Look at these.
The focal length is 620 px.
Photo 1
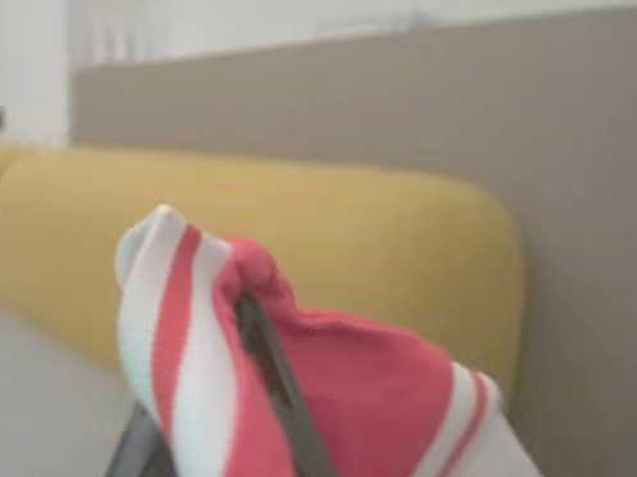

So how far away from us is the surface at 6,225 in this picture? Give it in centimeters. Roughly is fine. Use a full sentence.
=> The z-distance from the camera to the surface at 6,225 is 130 cm.
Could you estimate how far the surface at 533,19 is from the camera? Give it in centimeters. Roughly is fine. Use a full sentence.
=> Measured from the camera, the surface at 533,19 is 88 cm away.
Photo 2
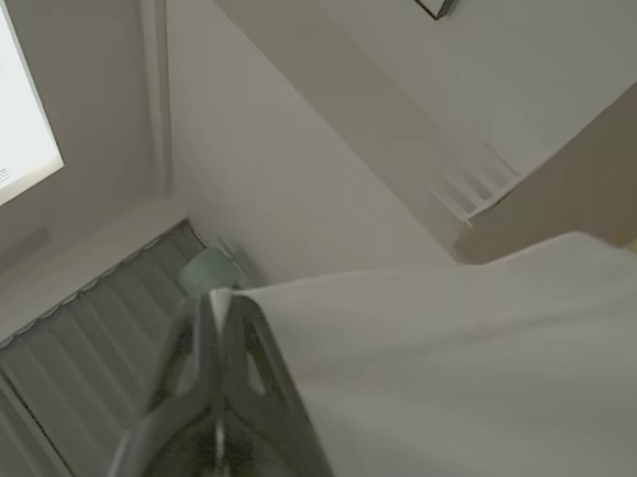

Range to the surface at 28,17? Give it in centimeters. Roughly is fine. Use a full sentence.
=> The surface at 28,17 is at a depth of 195 cm.
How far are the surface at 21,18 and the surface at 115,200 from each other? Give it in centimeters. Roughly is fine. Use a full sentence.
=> The surface at 21,18 and the surface at 115,200 sit about 151 cm from each other.
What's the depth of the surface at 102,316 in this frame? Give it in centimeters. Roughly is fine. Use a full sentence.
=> From the lens, the surface at 102,316 is about 335 cm away.
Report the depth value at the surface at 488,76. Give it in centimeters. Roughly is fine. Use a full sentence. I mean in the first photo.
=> From the look of it, the surface at 488,76 is 92 cm from the camera.
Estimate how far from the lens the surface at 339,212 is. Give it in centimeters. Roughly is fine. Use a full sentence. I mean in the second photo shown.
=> Looking through the camera, the surface at 339,212 is about 214 cm away.
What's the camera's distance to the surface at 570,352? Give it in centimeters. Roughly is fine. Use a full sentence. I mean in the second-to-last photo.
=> The camera is separated from the surface at 570,352 by 86 cm.
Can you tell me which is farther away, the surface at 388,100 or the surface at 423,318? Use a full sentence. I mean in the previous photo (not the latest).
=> As for the surface at 388,100 and the surface at 423,318, the farther away is the surface at 388,100.
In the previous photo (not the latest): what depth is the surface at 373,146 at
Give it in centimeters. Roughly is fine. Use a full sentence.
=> From the look of it, the surface at 373,146 is 105 cm from the camera.
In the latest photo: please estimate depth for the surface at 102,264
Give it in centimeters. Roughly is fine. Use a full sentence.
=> The surface at 102,264 appears at a camera distance of 337 cm.
